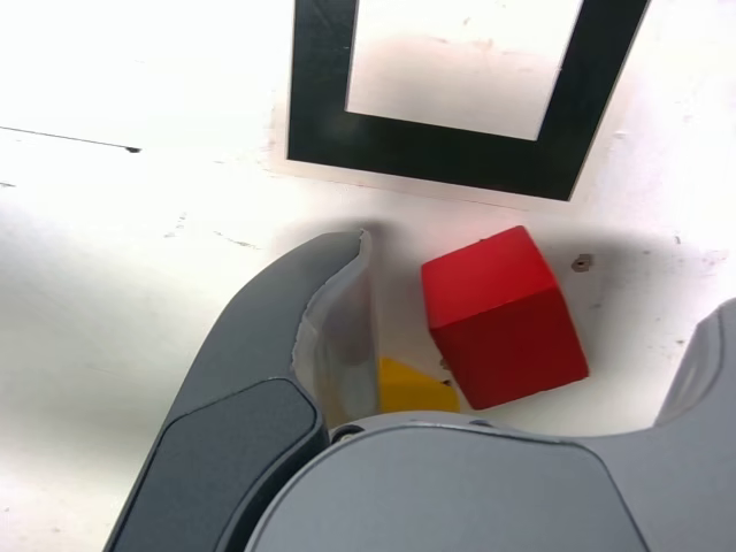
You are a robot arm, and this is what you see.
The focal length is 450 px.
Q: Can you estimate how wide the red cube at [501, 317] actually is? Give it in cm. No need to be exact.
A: 4
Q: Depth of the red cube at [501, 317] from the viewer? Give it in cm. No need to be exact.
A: 13
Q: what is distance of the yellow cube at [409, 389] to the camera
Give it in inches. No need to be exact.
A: 8
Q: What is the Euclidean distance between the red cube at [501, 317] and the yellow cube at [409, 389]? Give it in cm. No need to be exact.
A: 8
